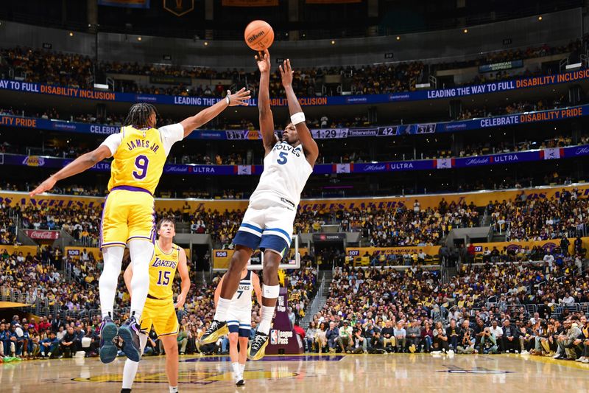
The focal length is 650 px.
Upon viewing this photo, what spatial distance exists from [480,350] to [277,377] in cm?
1367

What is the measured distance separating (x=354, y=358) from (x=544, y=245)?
1877cm

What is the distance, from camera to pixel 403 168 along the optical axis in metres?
46.7

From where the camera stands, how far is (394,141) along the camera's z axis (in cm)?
5094

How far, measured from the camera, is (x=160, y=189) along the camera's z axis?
49438 mm

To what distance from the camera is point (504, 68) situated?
48.4 metres

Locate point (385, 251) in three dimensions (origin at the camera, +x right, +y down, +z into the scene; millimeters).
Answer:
(5627, 3372, 39938)

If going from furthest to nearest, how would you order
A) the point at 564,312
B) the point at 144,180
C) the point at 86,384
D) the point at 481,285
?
the point at 481,285, the point at 564,312, the point at 86,384, the point at 144,180

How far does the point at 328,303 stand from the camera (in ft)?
103

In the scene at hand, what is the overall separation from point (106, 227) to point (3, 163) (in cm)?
3963

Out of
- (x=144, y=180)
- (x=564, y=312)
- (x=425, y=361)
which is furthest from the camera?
(x=564, y=312)

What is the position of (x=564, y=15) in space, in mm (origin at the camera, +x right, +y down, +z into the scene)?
(20710, -13844, 49531)

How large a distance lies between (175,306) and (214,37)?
48734 mm

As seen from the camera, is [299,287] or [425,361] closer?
[425,361]

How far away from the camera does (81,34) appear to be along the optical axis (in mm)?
52156

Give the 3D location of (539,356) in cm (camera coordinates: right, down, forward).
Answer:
(836, 546, 2205)

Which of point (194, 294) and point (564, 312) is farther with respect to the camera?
point (194, 294)

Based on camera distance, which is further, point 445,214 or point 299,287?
point 445,214

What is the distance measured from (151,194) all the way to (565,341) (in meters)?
16.6

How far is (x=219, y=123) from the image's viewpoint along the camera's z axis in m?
50.8

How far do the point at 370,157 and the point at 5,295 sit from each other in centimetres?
2896

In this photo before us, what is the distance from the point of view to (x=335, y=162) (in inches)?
1898

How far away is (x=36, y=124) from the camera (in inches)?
1748
